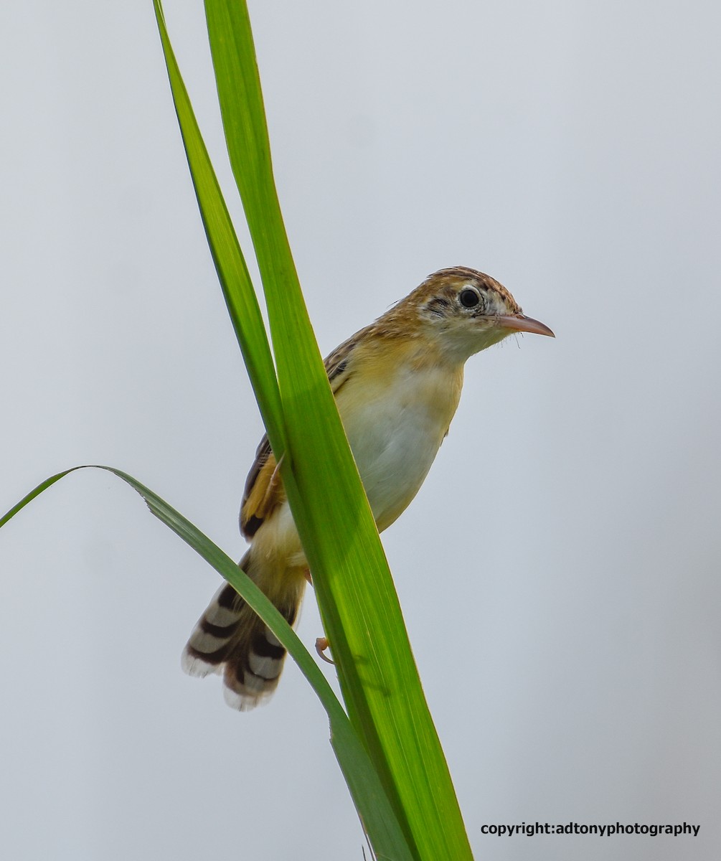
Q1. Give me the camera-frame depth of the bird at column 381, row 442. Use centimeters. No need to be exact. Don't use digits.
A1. twenty-three centimetres

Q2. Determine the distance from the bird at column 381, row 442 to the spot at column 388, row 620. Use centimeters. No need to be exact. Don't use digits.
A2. eight centimetres

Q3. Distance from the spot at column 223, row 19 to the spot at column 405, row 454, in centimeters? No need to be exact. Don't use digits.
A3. ten centimetres

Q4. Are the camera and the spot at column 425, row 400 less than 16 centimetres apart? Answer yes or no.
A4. no

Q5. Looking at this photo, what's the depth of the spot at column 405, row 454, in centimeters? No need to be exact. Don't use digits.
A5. twenty-three centimetres

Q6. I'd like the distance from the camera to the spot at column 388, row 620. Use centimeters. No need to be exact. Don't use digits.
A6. fifteen centimetres

